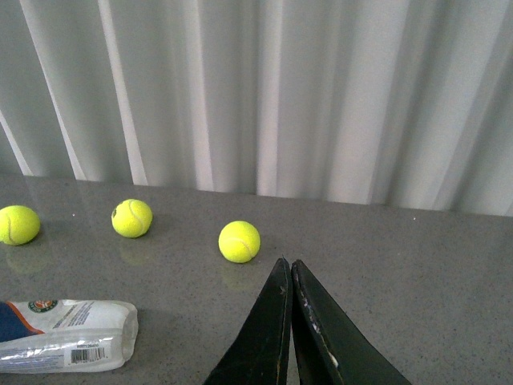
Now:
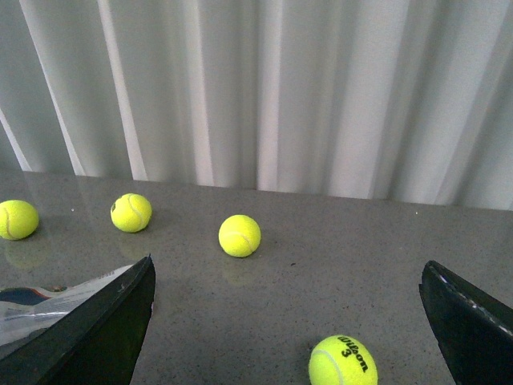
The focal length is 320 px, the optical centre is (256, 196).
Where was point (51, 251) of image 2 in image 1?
[52, 256]
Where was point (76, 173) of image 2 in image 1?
[77, 178]
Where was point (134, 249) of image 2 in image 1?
[134, 254]
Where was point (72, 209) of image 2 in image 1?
[73, 214]
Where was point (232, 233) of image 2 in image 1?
[231, 239]
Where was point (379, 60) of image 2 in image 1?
[378, 68]
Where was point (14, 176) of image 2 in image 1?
[15, 180]
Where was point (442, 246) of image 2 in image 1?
[440, 252]
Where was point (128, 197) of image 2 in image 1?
[129, 203]
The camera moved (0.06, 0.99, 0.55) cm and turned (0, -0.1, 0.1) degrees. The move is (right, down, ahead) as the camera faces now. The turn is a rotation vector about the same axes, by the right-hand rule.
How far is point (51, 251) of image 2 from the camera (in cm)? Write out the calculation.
Same point in image 1: (52, 256)
Lens distortion: small
Corrected for the turn = (52, 256) rotated by (0, 0.1, -0.1) degrees = (53, 256)
Disparity in y = 256 - 251 = 5 px, too small to triangulate
Depth ≈ 52.2 cm
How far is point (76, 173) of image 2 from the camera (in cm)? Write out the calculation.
Same point in image 1: (77, 178)
Lens distortion: small
Corrected for the turn = (77, 178) rotated by (0, 0.1, -0.1) degrees = (78, 178)
Disparity in y = 178 - 173 = 5 px, too small to triangulate
Depth ≈ 74.0 cm
